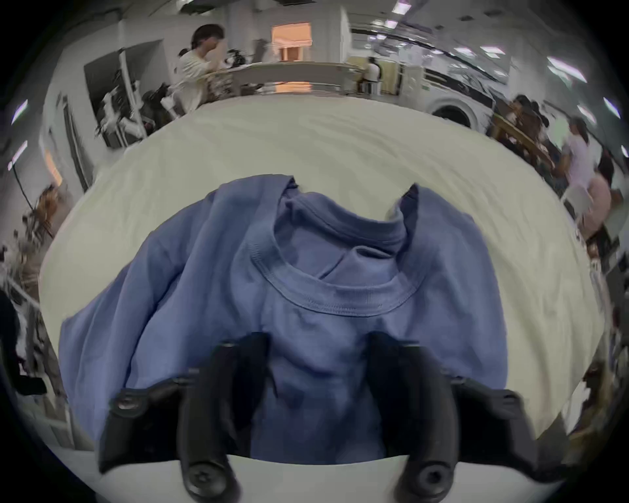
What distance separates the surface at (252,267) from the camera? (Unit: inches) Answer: 5.5 inches
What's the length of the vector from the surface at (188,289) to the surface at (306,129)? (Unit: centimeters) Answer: 26.3 centimeters
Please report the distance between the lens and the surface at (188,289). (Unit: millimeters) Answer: 116 millimeters
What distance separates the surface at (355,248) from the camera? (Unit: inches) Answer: 5.9 inches
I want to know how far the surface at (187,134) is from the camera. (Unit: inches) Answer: 11.1 inches
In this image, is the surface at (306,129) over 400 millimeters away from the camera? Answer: No
